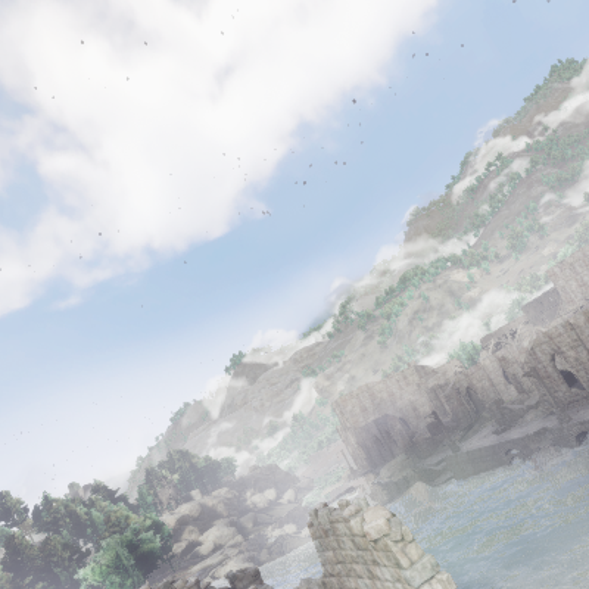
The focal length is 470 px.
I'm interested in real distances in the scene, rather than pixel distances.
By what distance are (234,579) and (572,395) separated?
30812 mm

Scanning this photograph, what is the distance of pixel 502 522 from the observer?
27276mm

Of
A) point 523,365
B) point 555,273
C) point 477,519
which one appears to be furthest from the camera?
point 555,273

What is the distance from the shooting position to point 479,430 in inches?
1990

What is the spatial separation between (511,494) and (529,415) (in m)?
11.9

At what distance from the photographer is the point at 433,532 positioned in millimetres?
32890

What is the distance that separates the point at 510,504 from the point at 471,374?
33.1m

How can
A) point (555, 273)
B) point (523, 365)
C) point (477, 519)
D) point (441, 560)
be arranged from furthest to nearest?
point (555, 273) > point (523, 365) > point (477, 519) > point (441, 560)

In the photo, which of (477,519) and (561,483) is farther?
(477,519)

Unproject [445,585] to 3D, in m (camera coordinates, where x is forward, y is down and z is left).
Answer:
(9.69, 6.60, -3.42)

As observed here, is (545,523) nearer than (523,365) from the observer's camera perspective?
Yes

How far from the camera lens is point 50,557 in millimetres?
67710

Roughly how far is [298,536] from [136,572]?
63.3ft

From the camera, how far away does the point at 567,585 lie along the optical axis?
56.3 feet

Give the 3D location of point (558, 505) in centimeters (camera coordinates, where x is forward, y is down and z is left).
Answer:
(2471, 1240, -1545)

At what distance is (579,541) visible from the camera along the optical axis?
65.2 ft

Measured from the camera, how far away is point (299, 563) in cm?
4589

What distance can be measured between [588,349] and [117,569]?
56476 millimetres

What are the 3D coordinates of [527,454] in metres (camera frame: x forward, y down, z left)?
(35.88, 13.38, -19.43)

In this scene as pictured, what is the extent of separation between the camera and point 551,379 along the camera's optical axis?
38.8 m

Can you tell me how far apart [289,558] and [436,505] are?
20914 mm

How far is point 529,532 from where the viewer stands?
23772 mm
